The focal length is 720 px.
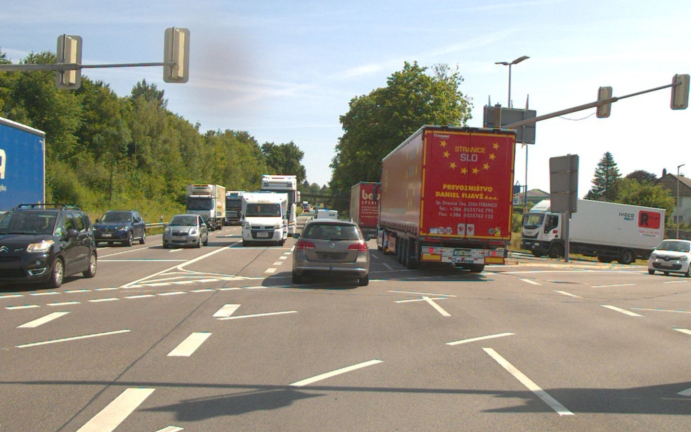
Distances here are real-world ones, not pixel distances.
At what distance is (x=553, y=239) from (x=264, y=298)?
3379 cm

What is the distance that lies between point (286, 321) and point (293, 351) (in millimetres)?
2149

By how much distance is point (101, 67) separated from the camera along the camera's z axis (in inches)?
725

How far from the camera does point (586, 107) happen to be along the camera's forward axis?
1015 inches

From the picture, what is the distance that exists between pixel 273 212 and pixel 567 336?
27367 millimetres

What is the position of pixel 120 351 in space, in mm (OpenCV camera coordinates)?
(-2465, 1416, 7916)

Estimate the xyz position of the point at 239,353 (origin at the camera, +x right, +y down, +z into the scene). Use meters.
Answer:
(-1.19, 1.46, 8.06)

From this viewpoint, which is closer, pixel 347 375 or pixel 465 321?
pixel 347 375

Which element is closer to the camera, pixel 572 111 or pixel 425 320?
pixel 425 320

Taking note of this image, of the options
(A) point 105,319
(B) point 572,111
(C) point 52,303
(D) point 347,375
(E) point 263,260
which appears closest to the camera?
(D) point 347,375

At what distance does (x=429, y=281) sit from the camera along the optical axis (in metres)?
18.4

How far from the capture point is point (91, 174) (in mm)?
73427

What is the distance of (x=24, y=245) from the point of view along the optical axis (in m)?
15.0

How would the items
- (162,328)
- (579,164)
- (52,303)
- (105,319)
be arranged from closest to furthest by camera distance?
(162,328) < (105,319) < (52,303) < (579,164)

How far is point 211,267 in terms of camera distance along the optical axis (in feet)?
67.3

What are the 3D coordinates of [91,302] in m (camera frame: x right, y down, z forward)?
(-4.39, 1.43, 12.50)

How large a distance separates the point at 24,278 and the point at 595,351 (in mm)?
11375

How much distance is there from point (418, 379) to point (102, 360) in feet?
10.8

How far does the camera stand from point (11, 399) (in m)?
5.99

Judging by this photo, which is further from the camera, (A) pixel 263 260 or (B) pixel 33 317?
(A) pixel 263 260

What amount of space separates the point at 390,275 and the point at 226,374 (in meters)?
12.7

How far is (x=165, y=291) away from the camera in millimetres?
14096

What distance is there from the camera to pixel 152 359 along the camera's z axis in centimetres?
761
